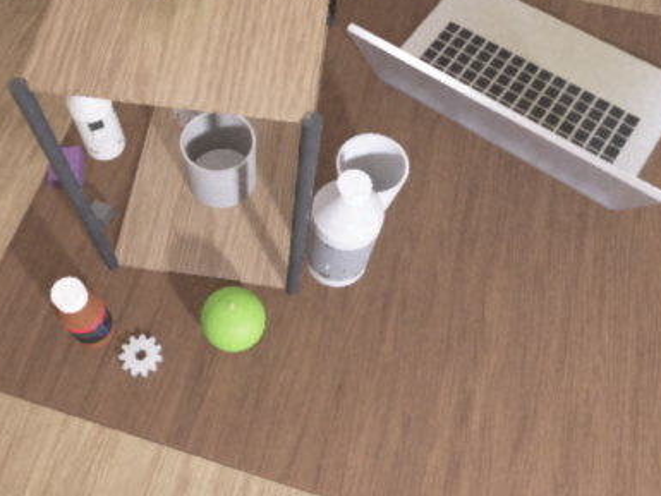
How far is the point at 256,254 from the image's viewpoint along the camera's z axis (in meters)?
0.714

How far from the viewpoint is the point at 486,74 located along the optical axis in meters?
0.841

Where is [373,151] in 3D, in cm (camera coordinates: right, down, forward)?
(4.6, -10.5, 70.9)

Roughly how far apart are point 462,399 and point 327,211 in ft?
0.792

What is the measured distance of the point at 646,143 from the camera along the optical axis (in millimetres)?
817

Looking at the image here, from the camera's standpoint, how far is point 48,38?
1.422 ft

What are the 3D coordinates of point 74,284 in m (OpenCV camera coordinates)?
(-0.237, 0.034, 0.572)

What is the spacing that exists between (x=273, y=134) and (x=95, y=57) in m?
0.366

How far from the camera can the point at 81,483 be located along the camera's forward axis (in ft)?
4.639

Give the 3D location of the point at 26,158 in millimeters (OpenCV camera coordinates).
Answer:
(-872, -257, 1748)

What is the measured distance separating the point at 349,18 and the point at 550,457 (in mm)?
592

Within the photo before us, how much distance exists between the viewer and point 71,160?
72.6cm

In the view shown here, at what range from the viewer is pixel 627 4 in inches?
86.13

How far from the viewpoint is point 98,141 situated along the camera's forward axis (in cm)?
71.7

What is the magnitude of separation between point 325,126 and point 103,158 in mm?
276

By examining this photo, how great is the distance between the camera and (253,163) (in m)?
0.701
